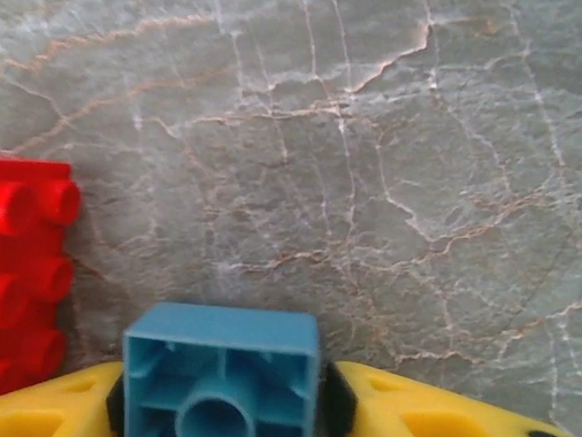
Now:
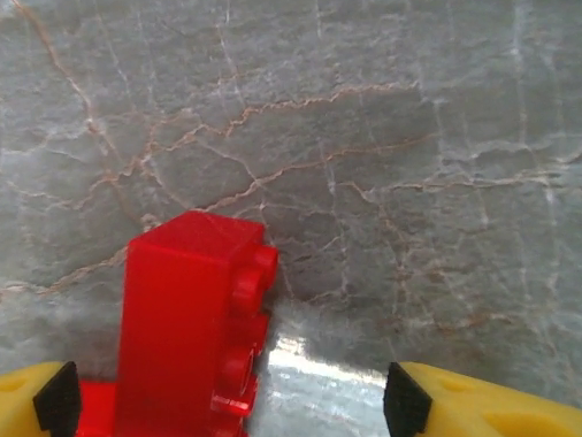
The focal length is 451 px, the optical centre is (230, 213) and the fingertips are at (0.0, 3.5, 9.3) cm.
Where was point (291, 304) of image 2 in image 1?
[100, 252]
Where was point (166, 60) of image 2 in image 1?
out of view
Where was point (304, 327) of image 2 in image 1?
[113, 278]
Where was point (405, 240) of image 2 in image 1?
[211, 177]
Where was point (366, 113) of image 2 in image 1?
[168, 45]
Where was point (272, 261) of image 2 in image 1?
[61, 193]
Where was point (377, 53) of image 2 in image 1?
out of view
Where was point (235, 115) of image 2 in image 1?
[41, 49]
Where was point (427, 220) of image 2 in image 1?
[230, 154]
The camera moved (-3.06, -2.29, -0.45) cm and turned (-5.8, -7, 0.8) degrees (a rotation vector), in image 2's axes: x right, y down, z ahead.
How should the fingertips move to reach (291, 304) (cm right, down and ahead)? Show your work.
Match in image 1: (100, 252)
Lens distortion: small
Without the rotation = (100, 252) rotated by (5.8, 7, -0.8) degrees = (159, 207)
Disparity in x = 159 - 291 = -132 px
Pixels from centre = 159 - 230 = -71 px
Depth = (focal length · move right - pixels from centre · move ahead) / disparity = (451 · (-3.06) - (-71) · (-0.45)) / (-132) = (-1380.06 - 31.95) / (-132) = -1412.01 / (-132) = 10.7 cm
Right of the camera = (x - centre x) · depth / focal length = (291 - 230) · 10.7 / 451 = 1.4 cm
Down from the camera = (y - centre y) · depth / focal length = (304 - 213) · 10.7 / 451 = 2.2 cm
From the fingertips = (right, down, depth) - fingertips = (1.4, 2.2, 10.7) - (0.0, 3.5, 9.3) = (1.4, -1.3, 1.4) cm
Between the fingers? no
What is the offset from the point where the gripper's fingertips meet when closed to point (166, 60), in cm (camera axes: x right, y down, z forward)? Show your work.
Match in image 1: out of view, so can't triangulate
Depth ≈ 10.4 cm
Right of the camera = (x - centre x) · depth / focal length = (166 - 230) · 10.4 / 451 = -1.5 cm
Down from the camera = (y - centre y) · depth / focal length = (60 - 213) · 10.4 / 451 = -3.5 cm
From the fingertips = (right, down, depth) - fingertips = (-1.5, -3.5, 10.4) - (0.0, 3.5, 9.3) = (-1.5, -7.0, 1.1) cm
Between the fingers? no
